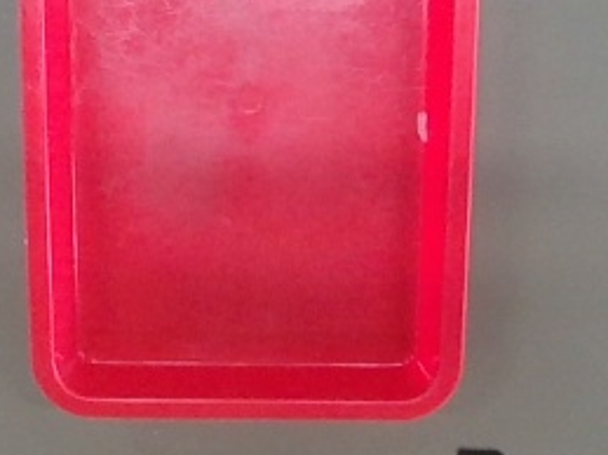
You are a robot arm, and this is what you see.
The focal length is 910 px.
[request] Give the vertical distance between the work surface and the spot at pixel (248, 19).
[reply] Measured up from the work surface, the spot at pixel (248, 19) is at 0.0 cm.
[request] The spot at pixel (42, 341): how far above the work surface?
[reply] The spot at pixel (42, 341) is 2.9 cm above the work surface.
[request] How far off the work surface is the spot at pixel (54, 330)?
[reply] Measured up from the work surface, the spot at pixel (54, 330) is at 2.7 cm.
